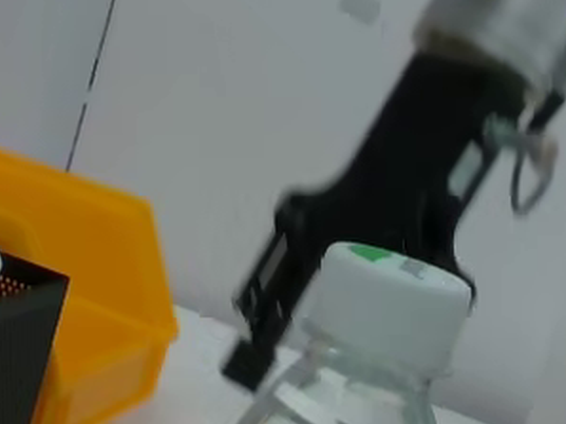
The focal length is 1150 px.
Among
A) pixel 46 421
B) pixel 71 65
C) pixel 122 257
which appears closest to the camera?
pixel 46 421

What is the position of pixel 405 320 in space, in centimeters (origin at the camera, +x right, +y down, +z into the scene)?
(2.5, 2.2, 23.9)

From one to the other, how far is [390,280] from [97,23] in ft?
2.277

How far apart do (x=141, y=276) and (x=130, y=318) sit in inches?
0.93

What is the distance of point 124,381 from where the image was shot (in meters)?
0.542

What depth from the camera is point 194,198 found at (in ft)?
2.975

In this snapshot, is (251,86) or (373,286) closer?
(373,286)

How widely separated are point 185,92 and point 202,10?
0.213 feet

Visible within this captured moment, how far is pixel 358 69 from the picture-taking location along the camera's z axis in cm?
87.1

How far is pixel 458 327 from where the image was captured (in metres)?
0.250

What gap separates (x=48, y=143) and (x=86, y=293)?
0.304m

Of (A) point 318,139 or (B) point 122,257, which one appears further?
(A) point 318,139

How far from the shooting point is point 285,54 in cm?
88.1

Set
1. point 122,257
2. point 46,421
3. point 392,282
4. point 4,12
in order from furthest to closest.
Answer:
point 4,12 > point 122,257 > point 46,421 > point 392,282

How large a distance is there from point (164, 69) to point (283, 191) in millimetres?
135

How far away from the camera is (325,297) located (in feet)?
0.816

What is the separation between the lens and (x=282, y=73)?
88.3cm

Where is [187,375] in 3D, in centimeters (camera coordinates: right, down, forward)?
(-6.2, 10.5, 74.4)

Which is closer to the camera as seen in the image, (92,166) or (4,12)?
(4,12)

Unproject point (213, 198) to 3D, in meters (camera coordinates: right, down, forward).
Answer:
(-0.054, -0.010, 0.903)

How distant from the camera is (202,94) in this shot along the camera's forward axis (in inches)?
35.32

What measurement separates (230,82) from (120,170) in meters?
0.114

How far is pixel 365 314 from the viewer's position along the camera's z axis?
24.1 centimetres
